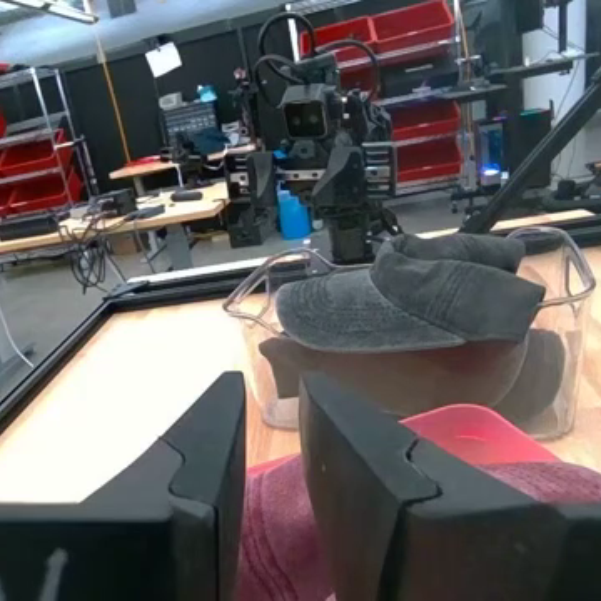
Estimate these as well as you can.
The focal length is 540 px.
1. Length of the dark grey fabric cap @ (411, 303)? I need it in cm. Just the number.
18.0
